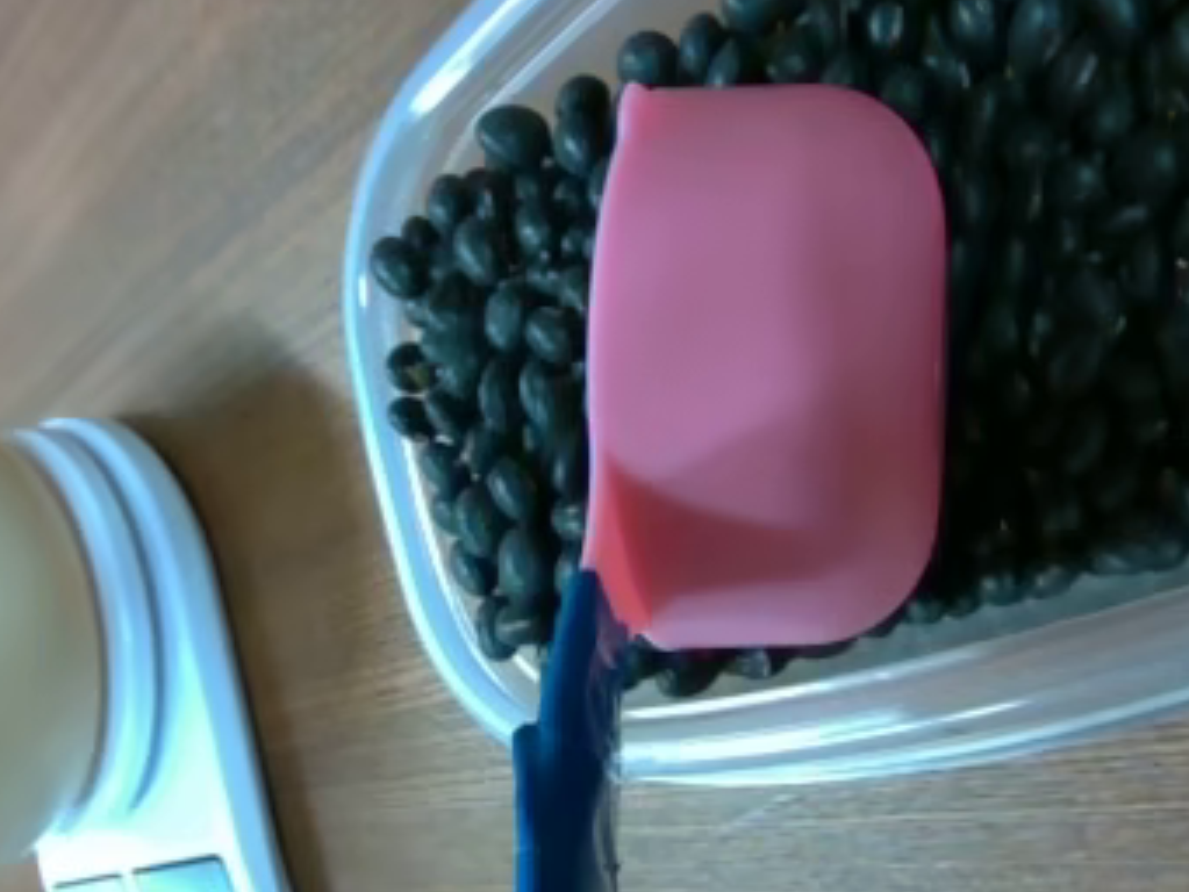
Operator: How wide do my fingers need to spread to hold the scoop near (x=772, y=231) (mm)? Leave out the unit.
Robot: 41
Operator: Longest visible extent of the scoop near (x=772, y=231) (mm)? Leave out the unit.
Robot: 66
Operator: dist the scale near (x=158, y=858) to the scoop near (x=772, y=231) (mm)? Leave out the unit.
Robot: 320
